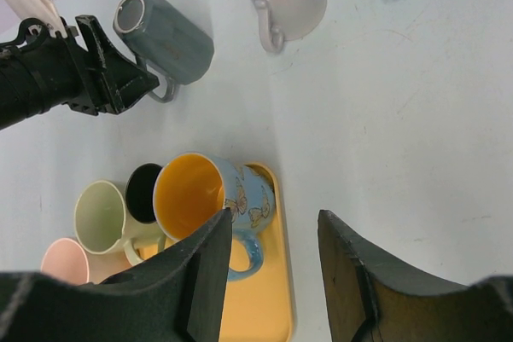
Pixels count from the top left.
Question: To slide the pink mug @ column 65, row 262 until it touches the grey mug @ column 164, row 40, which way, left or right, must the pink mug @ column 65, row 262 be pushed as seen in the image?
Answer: right

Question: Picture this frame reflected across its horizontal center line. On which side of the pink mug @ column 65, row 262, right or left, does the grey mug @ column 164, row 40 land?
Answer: right

